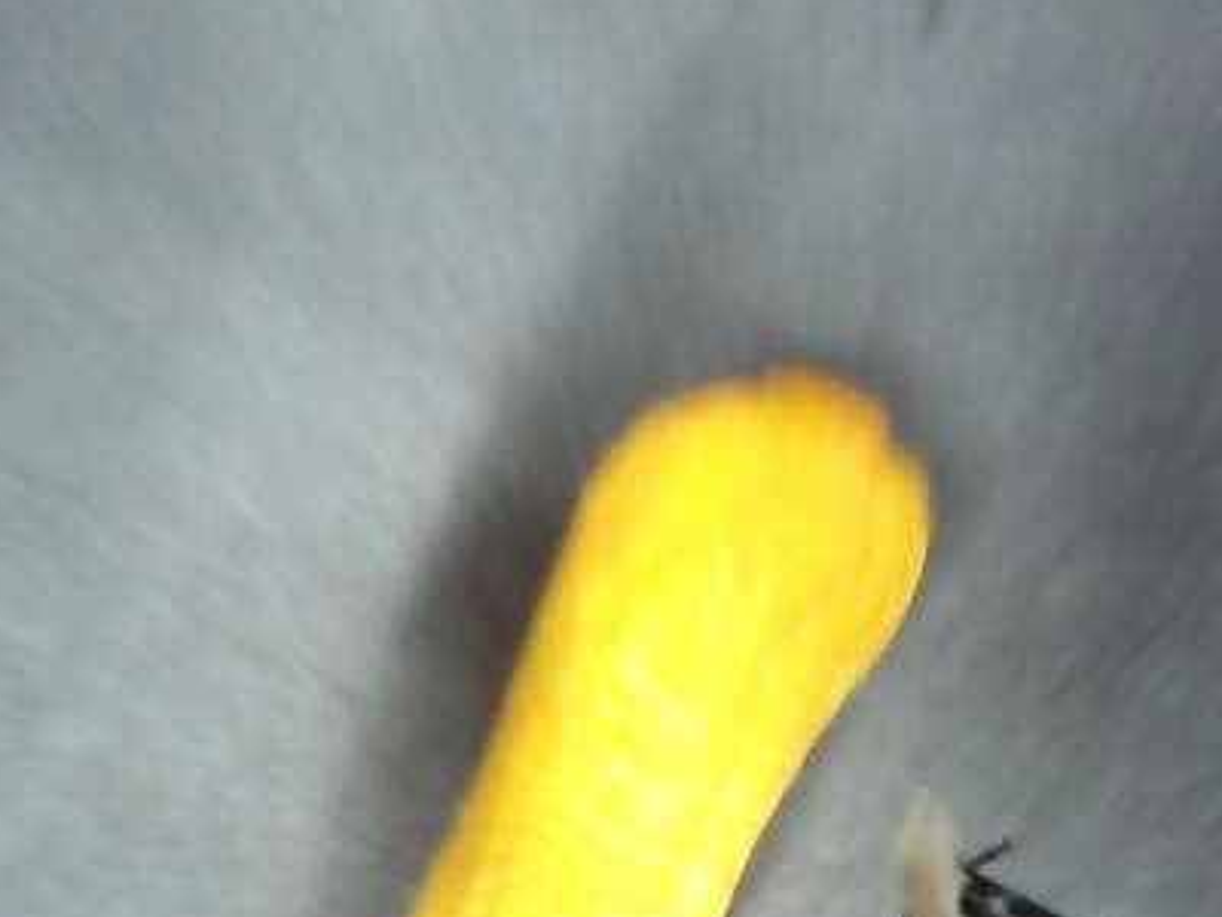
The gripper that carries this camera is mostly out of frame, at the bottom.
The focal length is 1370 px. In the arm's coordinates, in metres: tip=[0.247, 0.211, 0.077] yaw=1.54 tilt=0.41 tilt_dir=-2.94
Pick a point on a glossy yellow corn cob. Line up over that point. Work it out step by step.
Glossy yellow corn cob: pixel (646, 839)
Going straight down, the gripper lands at: (458, 846)
Error right in the picture ≈ 0.021 m
Error up in the picture ≈ 0.003 m
Picture right, in the arm's axes = (cos(yaw), sin(yaw)) = (cos(1.54), sin(1.54)) = (0.031, 1.000)
Picture up, in the arm's axes = (-sin(yaw), cos(yaw)) = (-1.000, 0.031)
Move = error right · picture right + error up · picture up = 0.021 · (0.031, 1.000) + 0.003 · (-1.000, 0.031) = (-0.002, 0.021) m
Target = tip + move = (0.247, 0.211) + (-0.002, 0.021) = (0.245, 0.232) m
Distance to move = √((-0.002)² + 0.021²) = 0.021 m
Lined up before moving (within 0.02 m)? 0.021 ≥ 0.02, so no
